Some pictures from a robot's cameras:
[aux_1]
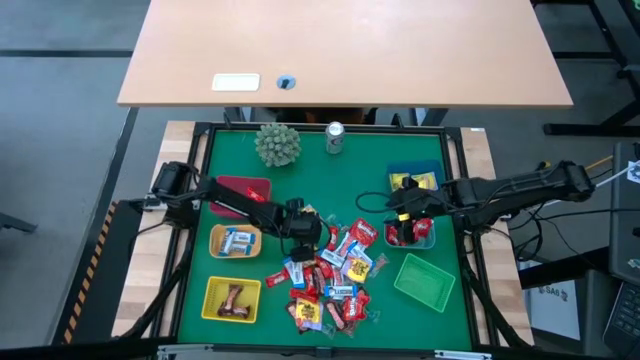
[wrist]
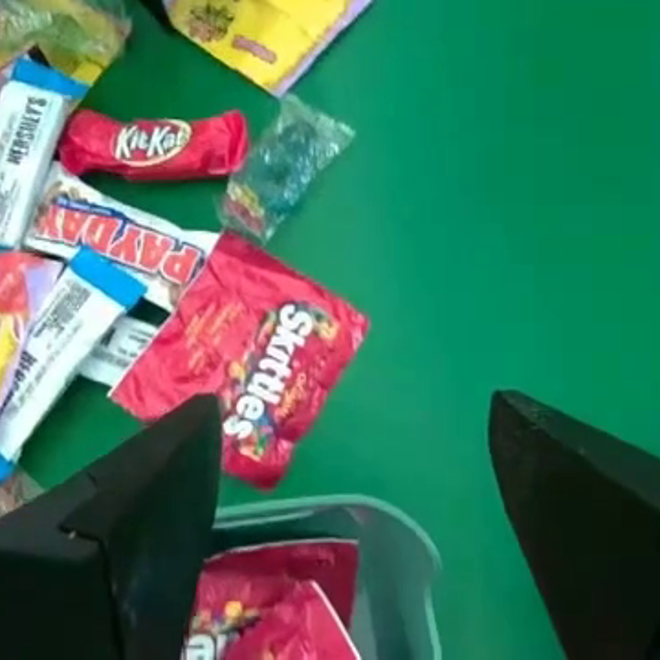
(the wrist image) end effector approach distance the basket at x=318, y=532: 76mm
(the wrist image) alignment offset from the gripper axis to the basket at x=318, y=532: left by 4mm, down by 86mm
